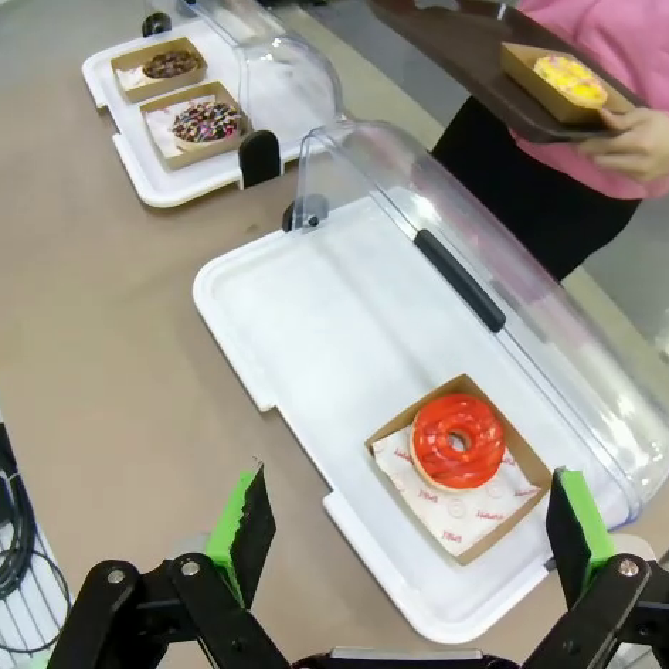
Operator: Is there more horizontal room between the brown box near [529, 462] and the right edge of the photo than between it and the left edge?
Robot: no
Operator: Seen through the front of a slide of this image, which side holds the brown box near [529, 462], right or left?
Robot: right
